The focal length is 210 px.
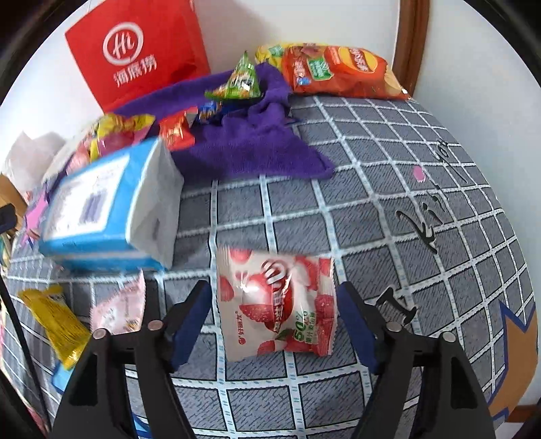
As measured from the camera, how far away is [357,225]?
145 millimetres

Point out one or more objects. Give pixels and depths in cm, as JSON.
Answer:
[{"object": "purple towel", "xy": [257, 149], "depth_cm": 15.5}, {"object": "orange chip bag", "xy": [342, 71], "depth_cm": 21.8}, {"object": "blue box", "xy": [101, 209], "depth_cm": 10.2}]

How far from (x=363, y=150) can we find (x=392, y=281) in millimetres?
130

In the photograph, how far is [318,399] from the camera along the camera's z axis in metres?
0.090

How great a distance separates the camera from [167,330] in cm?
6.7

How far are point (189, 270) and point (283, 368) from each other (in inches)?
3.60

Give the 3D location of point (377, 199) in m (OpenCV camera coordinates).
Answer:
(0.084, -0.025, 0.155)

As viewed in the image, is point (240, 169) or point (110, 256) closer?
point (110, 256)

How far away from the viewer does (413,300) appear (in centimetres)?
11.3

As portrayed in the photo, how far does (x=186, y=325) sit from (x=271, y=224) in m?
0.096

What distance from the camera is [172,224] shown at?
150mm

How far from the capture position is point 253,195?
168mm

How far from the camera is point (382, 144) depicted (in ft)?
0.622

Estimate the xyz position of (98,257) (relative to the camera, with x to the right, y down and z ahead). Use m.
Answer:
(-0.131, 0.020, 0.112)

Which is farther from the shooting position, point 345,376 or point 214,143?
point 214,143

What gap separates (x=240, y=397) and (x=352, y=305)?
0.285ft

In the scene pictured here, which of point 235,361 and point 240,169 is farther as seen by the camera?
point 240,169

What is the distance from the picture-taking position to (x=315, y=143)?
192 millimetres
